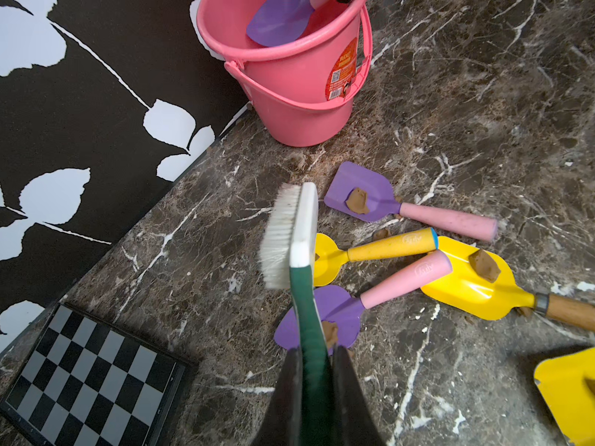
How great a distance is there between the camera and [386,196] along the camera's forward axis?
13.05 inches

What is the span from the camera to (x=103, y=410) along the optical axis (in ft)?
1.072

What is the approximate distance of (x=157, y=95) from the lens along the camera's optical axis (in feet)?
1.429

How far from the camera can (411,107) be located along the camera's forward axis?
38.5cm

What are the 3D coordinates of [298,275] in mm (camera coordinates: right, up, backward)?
(1, -22, -115)

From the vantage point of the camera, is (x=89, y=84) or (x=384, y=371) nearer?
(x=384, y=371)

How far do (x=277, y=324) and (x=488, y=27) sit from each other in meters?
0.559

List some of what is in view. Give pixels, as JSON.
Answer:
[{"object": "brush", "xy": [288, 231]}]

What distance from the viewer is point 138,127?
443 mm

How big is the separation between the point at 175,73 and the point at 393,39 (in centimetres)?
40.0

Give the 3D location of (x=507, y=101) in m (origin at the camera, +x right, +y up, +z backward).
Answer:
(0.300, 0.162, -0.335)

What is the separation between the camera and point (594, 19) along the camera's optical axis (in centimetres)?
33.9

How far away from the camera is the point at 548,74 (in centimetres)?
33.1

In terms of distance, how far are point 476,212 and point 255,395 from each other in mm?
335

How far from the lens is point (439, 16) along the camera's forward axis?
443 millimetres

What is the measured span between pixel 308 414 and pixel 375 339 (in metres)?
0.233

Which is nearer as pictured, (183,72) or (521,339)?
(521,339)
